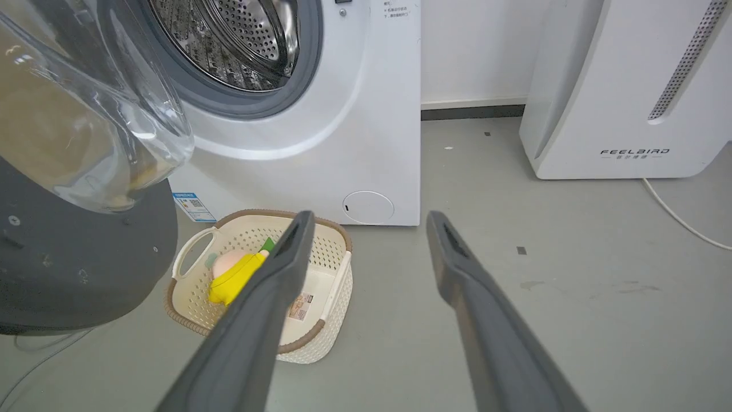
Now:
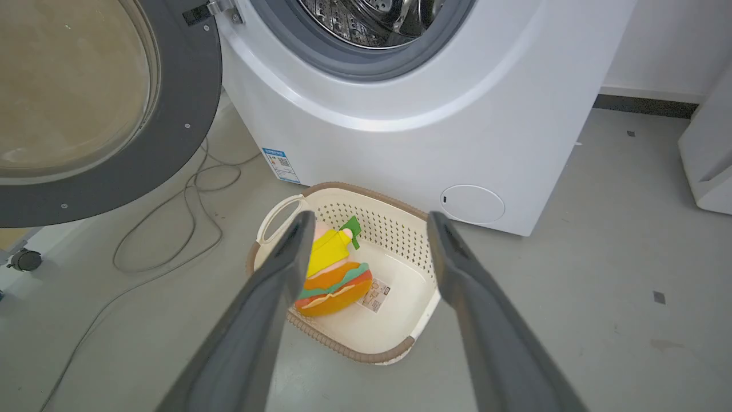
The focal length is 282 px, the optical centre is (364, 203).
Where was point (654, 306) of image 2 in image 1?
[519, 258]
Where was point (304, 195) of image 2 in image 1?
[217, 227]
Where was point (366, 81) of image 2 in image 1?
[256, 118]
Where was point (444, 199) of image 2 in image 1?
[346, 208]
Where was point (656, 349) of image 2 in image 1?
[525, 289]
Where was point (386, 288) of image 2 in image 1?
[310, 297]
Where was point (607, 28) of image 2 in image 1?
[408, 61]
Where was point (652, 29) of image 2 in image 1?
[481, 55]
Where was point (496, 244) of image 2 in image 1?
[397, 237]
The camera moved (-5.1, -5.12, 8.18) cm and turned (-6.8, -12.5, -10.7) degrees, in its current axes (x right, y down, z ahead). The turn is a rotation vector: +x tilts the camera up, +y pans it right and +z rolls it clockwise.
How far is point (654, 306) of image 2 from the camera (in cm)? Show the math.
Same point in image 1: (519, 258)
Lens distortion: too large to triangulate
Depth ~ 43.8 cm
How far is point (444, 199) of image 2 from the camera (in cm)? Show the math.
Same point in image 1: (346, 208)
Lens distortion: small
With the camera's turn undone = (346, 208) rotated by (6.8, 12.5, 10.7) degrees = (410, 177)
Shift in x = 410 - 444 = -34 px
Pixels from centre = 410 - 364 = 46 px
Depth = (focal length * move right - pixels from centre * move ahead) / shift = (282 * (-5.1) - 46 * 8.18) / (-34) = (-1438.2 - 376.28) / (-34) = -1814.48 / (-34) = 53.4 cm
